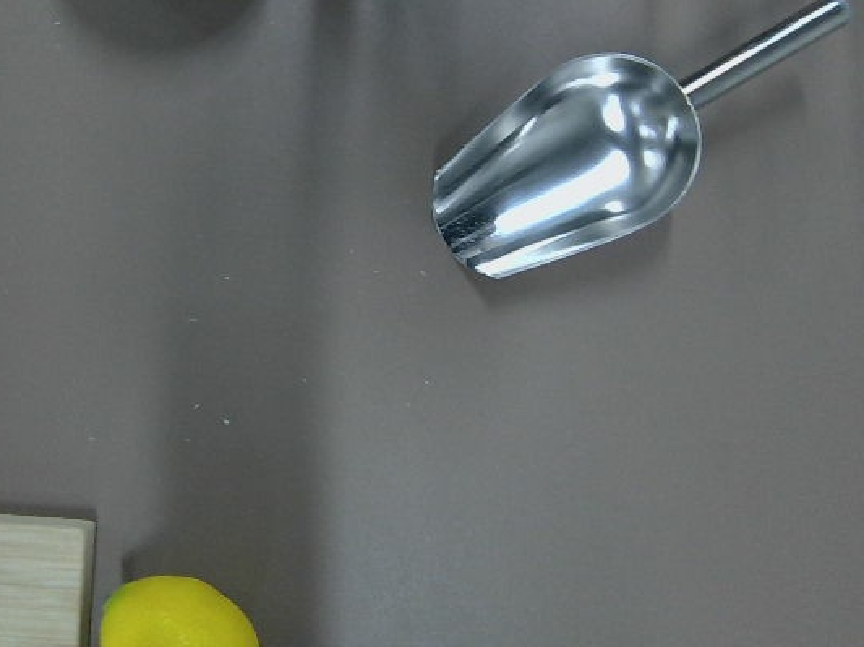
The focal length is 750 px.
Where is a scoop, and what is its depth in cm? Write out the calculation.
Position in the image: (589, 159)
Opposite edges: (593, 55), (691, 181)
Apparent size = √((691 − 593)² + (181 − 55)²) = 160 px
Real size ≈ 8.8 cm
Depth = focal length × real size ÷ apparent size = 750 × 8.8 ÷ 160 = 41.3 cm
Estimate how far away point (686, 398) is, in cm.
42.8
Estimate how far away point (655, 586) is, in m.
0.419
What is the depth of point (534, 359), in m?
0.433
